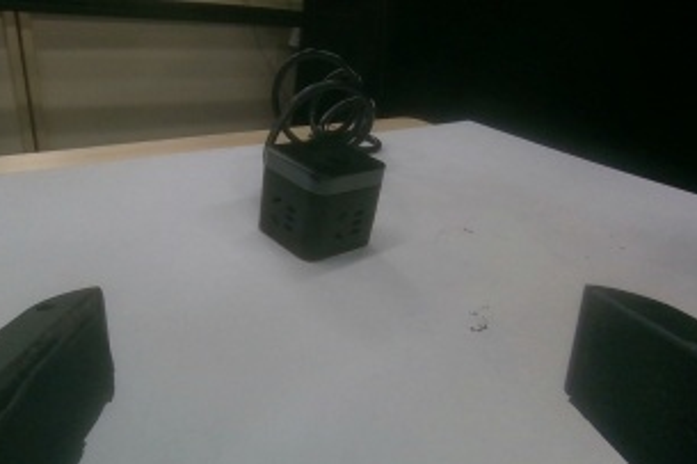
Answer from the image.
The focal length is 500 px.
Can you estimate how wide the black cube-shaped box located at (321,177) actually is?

2.8 inches

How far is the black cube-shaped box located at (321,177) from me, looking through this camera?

11.1 inches

